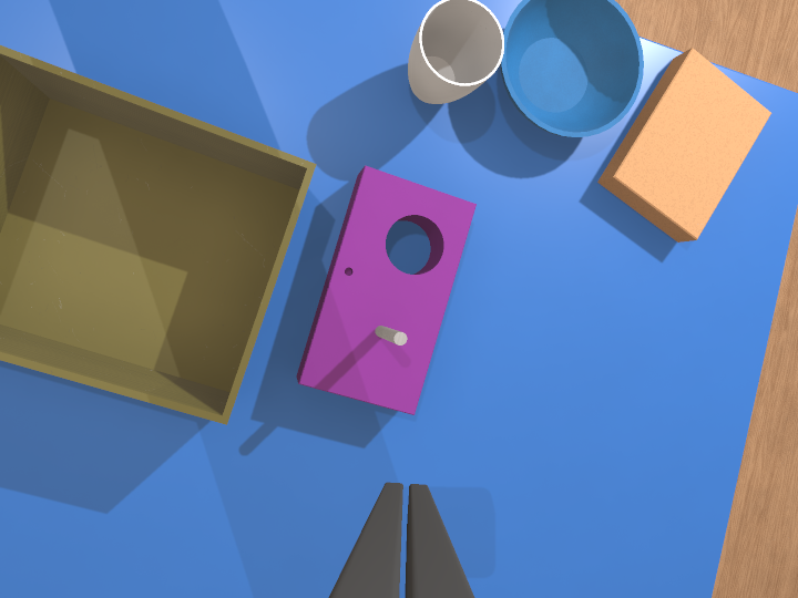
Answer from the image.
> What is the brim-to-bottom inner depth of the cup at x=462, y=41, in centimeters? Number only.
6.0
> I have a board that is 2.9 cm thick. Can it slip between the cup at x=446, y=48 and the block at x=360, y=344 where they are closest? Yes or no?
Yes
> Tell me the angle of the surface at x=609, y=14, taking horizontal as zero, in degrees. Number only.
70
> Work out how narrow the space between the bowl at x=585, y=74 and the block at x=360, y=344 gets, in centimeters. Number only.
5.9
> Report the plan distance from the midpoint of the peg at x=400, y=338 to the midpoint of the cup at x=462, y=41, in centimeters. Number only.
15.5
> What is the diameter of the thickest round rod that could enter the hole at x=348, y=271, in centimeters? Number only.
0.5
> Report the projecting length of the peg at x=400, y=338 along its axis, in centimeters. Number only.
5.4
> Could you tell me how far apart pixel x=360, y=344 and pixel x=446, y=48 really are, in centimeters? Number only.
18.2
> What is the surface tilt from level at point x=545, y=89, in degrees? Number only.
0
